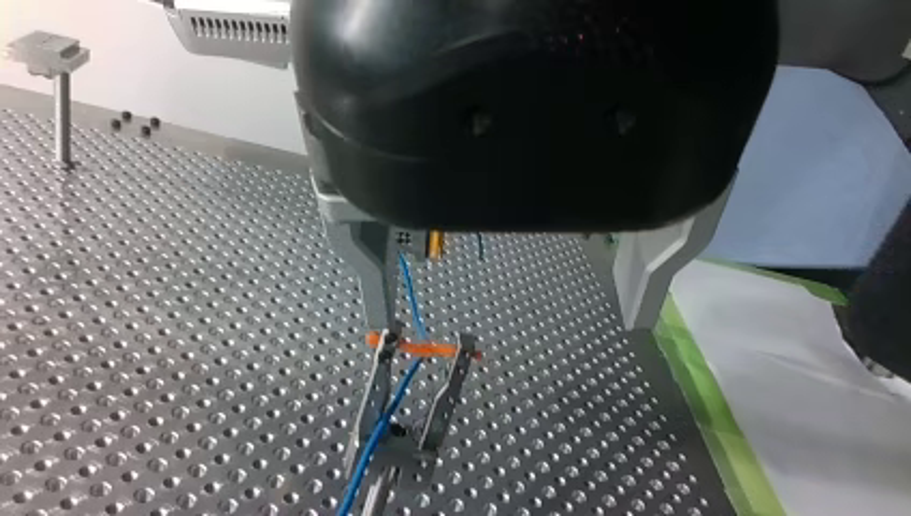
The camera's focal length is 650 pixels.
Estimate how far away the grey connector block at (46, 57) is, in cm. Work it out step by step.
Real size ≈ 3.4 cm
Endpoints: (42, 76), (53, 34)
Size in the image = √((53 − 42)² + (76 − 34)²) = 43 px
Distance from the camera = focal length × real size ÷ size in the image = 650 × 3.4 ÷ 43 = 51.4 cm
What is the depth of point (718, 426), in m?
0.510
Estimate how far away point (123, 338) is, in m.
0.412
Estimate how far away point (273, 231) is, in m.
0.581
